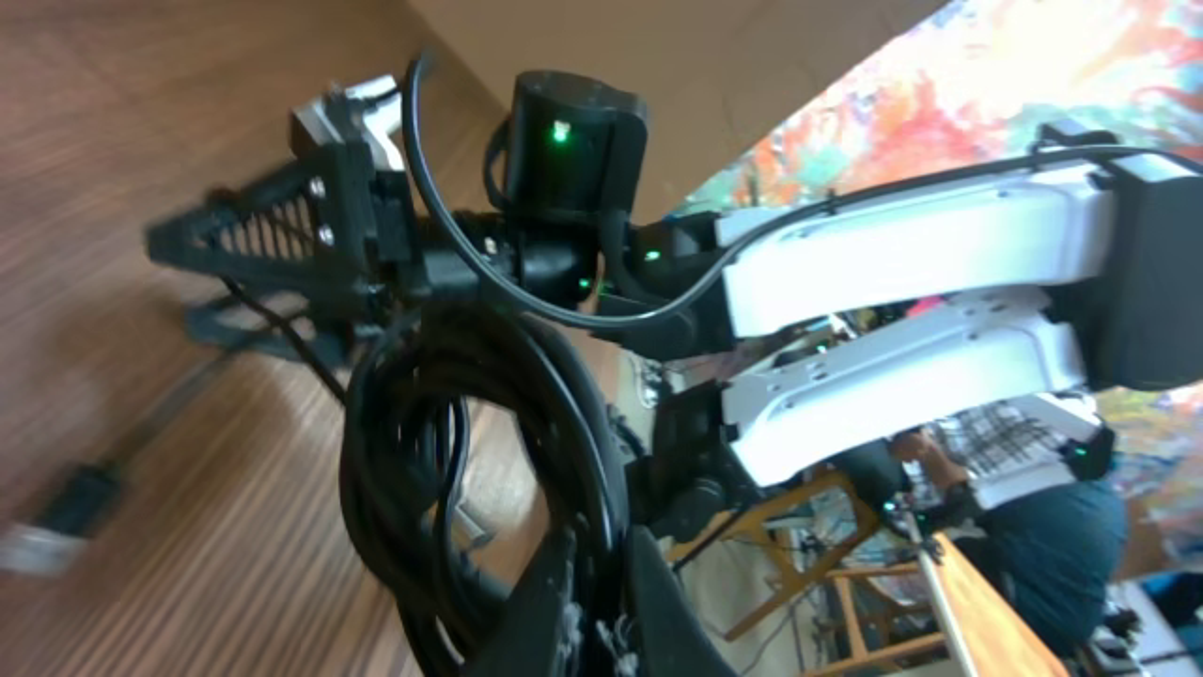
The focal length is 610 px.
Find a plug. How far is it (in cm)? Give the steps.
Position in the image: (44, 544)
Edges: (45, 507), (81, 547)
Apparent size = √((81 − 45)² + (547 − 507)²) = 54 px
Real size ≈ 2.2 cm
Depth = focal length × real size ÷ apparent size = 610 × 2.2 ÷ 54 = 24.9 cm
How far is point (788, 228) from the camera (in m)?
0.32
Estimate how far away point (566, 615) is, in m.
0.07
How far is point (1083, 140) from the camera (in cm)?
31.0
